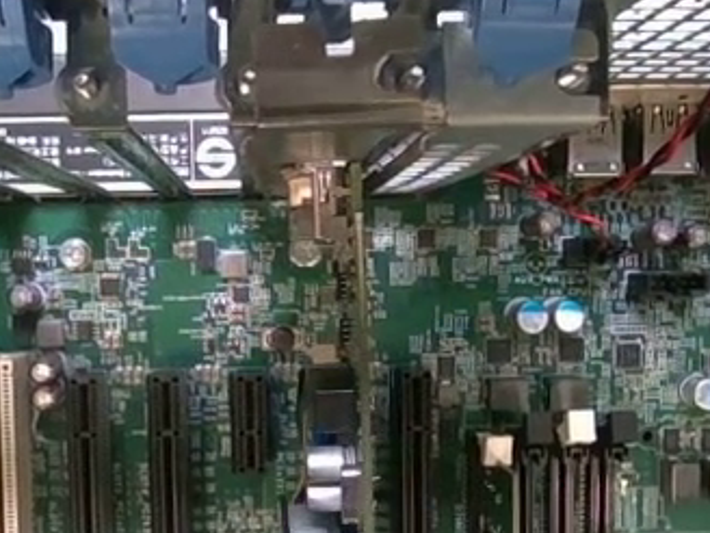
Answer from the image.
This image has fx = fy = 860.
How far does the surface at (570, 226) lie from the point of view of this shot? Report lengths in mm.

Looks like 224 mm.

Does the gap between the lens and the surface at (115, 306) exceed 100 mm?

Yes.

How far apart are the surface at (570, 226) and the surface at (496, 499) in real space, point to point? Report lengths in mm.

The distance is about 72 mm.

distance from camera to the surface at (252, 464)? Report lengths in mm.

Approximately 211 mm.

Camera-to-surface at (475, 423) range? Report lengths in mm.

Around 223 mm.

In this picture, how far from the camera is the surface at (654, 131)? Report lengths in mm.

Roughly 211 mm.

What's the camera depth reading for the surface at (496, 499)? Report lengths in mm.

I'd say 222 mm.

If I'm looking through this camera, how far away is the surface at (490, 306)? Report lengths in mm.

The depth is 223 mm.

